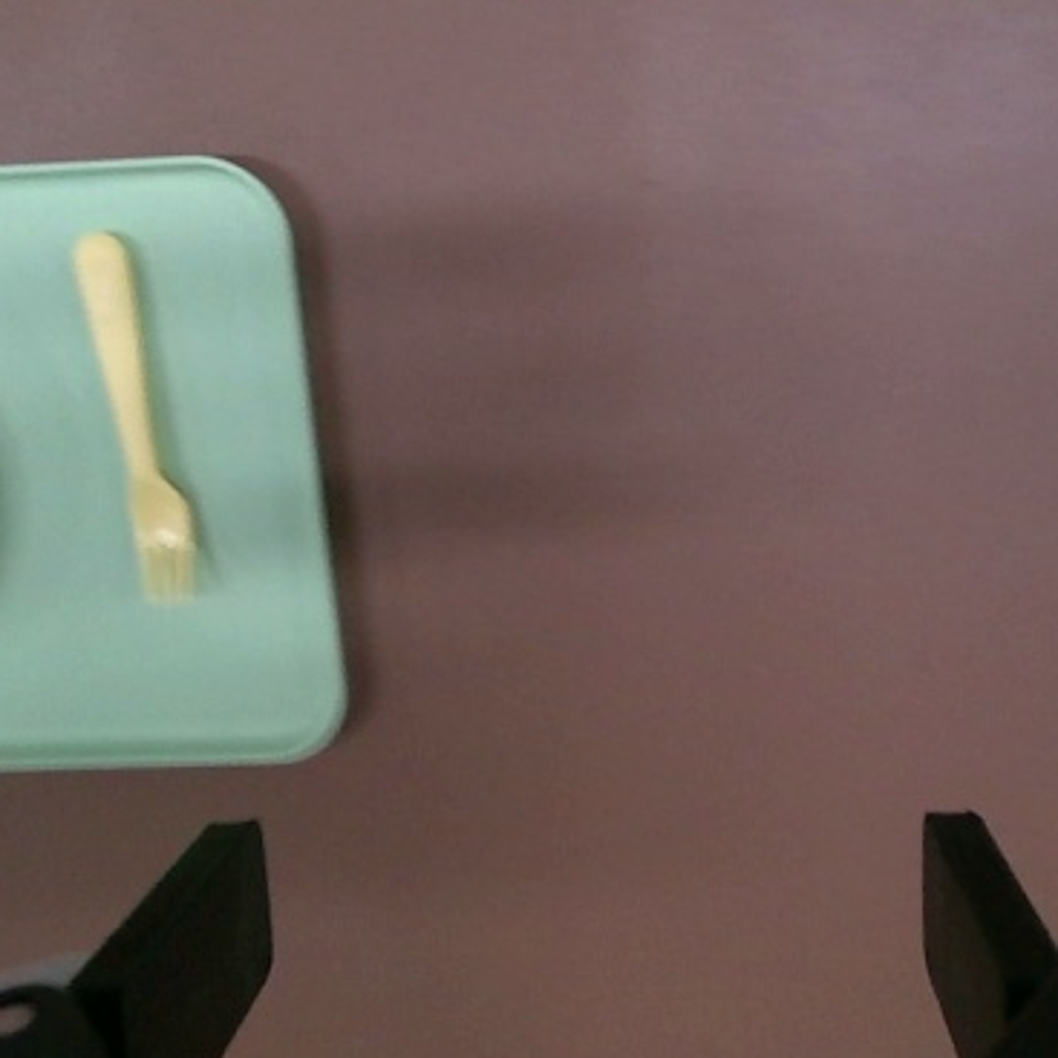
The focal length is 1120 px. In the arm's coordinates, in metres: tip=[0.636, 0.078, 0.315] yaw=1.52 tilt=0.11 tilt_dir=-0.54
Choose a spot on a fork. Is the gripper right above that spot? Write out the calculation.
Fork: pixel (102, 263)
Spot straight below the gripper: (676, 407)
Gap right in the image ≈ -0.235 m
Gap up in the image ≈ 0.064 m
Image right, in the arm's axes = (cos(yaw), sin(yaw)) = (cos(1.52), sin(1.52)) = (0.051, 0.999)
Image up, in the arm's axes = (-sin(yaw), cos(yaw)) = (-0.999, 0.051)
Move = gap right × image right + gap up × image up = -0.235 × (0.051, 0.999) + 0.064 × (-0.999, 0.051) = (-0.076, -0.232) m
New position = tip + move = (0.636, 0.078) + (-0.076, -0.232) = (0.560, -0.154) m
Length of the move = √((-0.076)² + (-0.232)²) = 0.244 m
Lined up (within 0.02 m)? 0.244 ≥ 0.02, so no
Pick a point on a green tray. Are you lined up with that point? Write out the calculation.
Green tray: pixel (33, 664)
Spot straight below the gripper: (676, 407)
Gap right in the image ≈ -0.292 m
Gap up in the image ≈ -0.115 m
Image right, in the arm's axes = (cos(yaw), sin(yaw)) = (cos(1.52), sin(1.52)) = (0.051, 0.999)
Image up, in the arm's axes = (-sin(yaw), cos(yaw)) = (-0.999, 0.051)
Move = gap right × image right + gap up × image up = -0.292 × (0.051, 0.999) + (-0.115) × (-0.999, 0.051) = (0.100, -0.298) m
New position = tip + move = (0.636, 0.078) + (0.100, -0.298) = (0.736, -0.220) m
Length of the move = √(0.100² + (-0.298)²) = 0.314 m
Lined up (within 0.02 m)? 0.314 ≥ 0.02, so no
